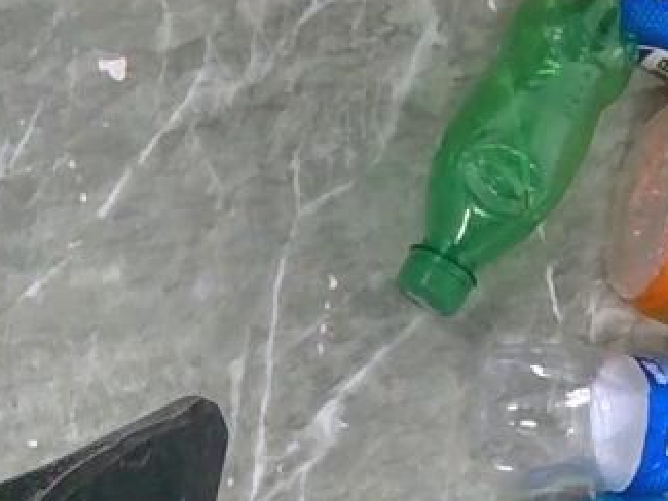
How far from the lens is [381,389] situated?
39.2cm

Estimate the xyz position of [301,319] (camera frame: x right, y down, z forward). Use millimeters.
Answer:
(-13, 30, 399)

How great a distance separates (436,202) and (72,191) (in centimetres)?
15.6

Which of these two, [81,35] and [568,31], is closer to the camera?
[568,31]

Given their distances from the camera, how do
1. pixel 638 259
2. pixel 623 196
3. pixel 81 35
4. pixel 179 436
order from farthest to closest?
1. pixel 81 35
2. pixel 623 196
3. pixel 638 259
4. pixel 179 436

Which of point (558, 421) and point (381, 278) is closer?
point (558, 421)

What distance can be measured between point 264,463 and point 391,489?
55 millimetres

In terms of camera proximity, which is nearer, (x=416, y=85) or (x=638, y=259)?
(x=638, y=259)

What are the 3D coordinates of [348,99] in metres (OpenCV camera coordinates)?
(0.009, -0.070, 0.428)

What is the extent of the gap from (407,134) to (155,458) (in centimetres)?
31.6

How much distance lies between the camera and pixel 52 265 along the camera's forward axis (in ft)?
1.311

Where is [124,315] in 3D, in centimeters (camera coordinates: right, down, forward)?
(-8.5, 2.8, 39.5)

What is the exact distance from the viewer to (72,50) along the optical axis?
0.426 m

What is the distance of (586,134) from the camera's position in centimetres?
38.6

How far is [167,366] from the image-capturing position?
0.391 m

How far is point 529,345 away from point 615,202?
0.089 meters

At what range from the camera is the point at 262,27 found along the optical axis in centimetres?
43.5

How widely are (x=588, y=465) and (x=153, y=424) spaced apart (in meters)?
0.267

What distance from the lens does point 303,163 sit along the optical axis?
1.371 ft

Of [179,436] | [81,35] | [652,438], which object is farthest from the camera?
[81,35]

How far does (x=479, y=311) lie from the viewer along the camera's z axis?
1.326 feet

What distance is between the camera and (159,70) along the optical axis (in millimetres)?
426

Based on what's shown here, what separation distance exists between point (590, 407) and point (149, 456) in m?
0.262
